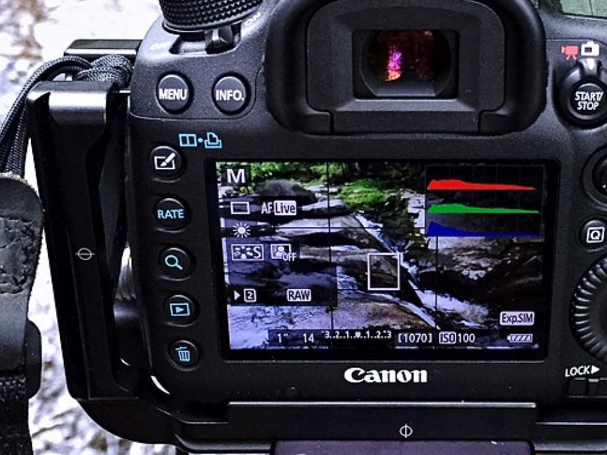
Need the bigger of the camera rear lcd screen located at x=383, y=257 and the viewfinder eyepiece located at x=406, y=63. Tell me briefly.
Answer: I'd go with the camera rear lcd screen.
